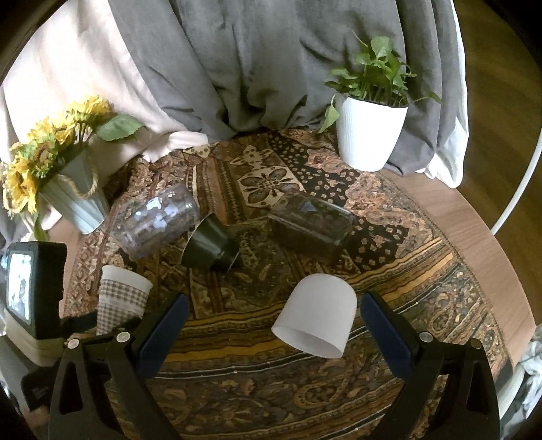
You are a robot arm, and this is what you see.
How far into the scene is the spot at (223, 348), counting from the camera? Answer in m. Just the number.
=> 0.194
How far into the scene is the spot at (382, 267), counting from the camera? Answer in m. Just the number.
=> 0.243
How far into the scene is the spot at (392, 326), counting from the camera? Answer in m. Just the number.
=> 0.072
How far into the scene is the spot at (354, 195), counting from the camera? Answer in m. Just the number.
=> 0.336
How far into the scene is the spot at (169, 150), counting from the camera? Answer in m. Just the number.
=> 0.443
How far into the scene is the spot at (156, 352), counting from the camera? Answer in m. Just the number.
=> 0.067
